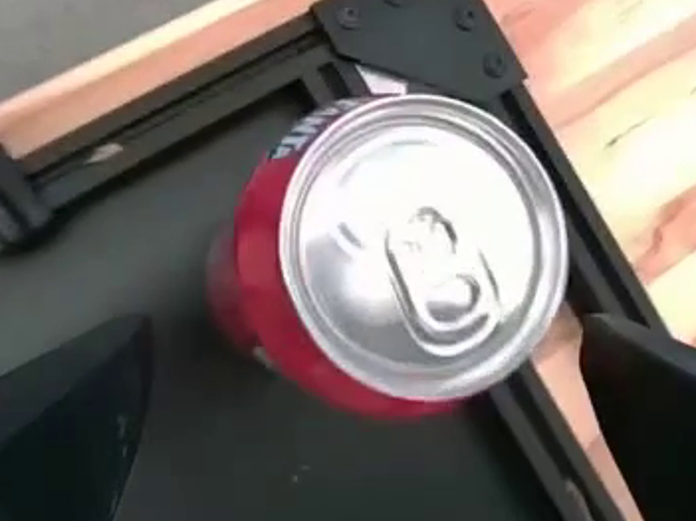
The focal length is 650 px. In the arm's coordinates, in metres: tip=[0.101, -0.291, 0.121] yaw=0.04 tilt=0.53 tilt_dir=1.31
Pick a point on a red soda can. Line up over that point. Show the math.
Red soda can: pixel (387, 260)
Where the gripper would land: (365, 341)
Gap right in the picture ≈ 0.004 m
Gap up in the picture ≈ 0.014 m
Picture right, in the arm's axes = (cos(yaw), sin(yaw)) = (cos(0.04), sin(0.04)) = (0.999, 0.040)
Picture up, in the arm's axes = (-sin(yaw), cos(yaw)) = (-0.040, 0.999)
Move = gap right · picture right + gap up · picture up = 0.004 · (0.999, 0.040) + 0.014 · (-0.040, 0.999) = (0.003, 0.014) m
Goal = tip + move = (0.101, -0.291) + (0.003, 0.014) = (0.104, -0.277) m
Distance to move = √(0.003² + 0.014²) = 0.014 m
Lined up before the move (within 0.02 m)? 0.014 < 0.02, so yes
